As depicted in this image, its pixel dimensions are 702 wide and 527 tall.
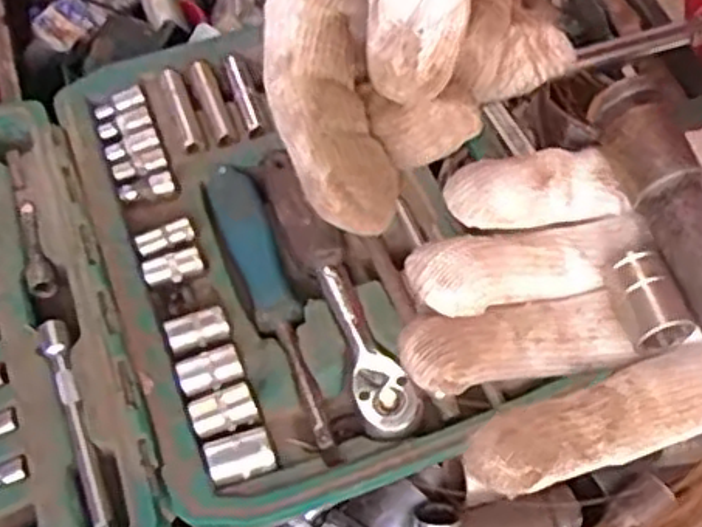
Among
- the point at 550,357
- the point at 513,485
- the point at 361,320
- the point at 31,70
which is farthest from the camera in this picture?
the point at 31,70

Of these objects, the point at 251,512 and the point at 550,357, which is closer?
the point at 550,357

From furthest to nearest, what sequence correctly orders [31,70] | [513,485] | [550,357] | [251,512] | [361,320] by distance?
1. [31,70]
2. [361,320]
3. [251,512]
4. [550,357]
5. [513,485]

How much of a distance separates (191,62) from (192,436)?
20.2 centimetres

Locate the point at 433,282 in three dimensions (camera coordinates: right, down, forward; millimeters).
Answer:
(23, 5, 237)

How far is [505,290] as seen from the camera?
0.787ft

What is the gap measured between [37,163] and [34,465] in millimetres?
147

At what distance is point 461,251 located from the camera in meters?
0.237

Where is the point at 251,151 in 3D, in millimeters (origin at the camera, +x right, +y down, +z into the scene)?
(-46, -53, 428)

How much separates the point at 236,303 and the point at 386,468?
10.0 centimetres

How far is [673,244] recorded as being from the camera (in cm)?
23.0

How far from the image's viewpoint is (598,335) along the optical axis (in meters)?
0.240

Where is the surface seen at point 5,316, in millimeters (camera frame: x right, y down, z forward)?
(-146, 24, 386)

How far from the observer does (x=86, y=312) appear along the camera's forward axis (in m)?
0.378

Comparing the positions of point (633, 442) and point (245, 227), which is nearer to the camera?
point (633, 442)

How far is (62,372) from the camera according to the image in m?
0.365

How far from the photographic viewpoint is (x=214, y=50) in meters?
0.461

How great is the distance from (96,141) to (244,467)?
178mm

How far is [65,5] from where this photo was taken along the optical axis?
557 mm

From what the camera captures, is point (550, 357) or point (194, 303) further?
point (194, 303)

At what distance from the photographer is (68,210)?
1.321 feet

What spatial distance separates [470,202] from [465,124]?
0.022 meters

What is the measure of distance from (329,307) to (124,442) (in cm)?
10.0
